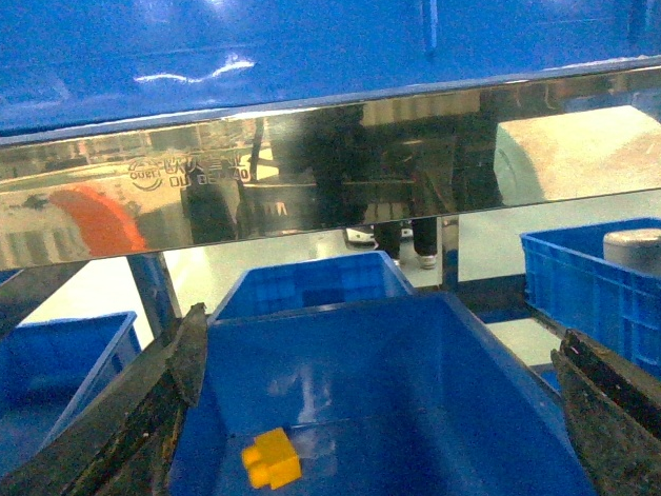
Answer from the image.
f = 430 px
Where along the depth axis is the spot at (362, 257), counting from the camera? In metres, please.
Answer: Approx. 0.977 m
depth from camera for the spot at (645, 254)
In metres, please.
Answer: Approx. 0.806 m
How far is the spot at (574, 24) from me, looking through this camera? In metres, please.
Answer: Approx. 0.179 m
Depth of the spot at (91, 477) from the viewer? In metres, please.
Answer: Approx. 0.063 m
